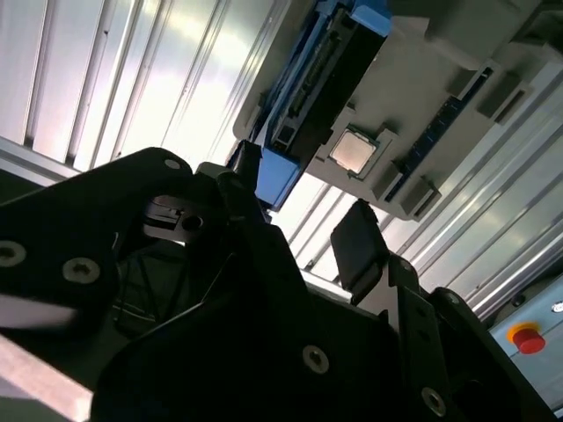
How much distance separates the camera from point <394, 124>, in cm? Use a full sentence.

The distance between the lens and point <394, 124> is 31.4cm.

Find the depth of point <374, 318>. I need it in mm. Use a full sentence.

Point <374, 318> sits 92mm from the camera.

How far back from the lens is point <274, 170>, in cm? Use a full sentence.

In camera coordinates, point <274, 170> has a depth of 17.4cm.

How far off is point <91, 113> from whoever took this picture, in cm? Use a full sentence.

Along the camera's viewing axis, point <91, 113> is 32.5cm out.

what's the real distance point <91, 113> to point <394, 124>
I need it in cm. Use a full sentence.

The estimated distance from point <394, 124> to point <91, 113> is 28.0cm.

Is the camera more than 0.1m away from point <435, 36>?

yes

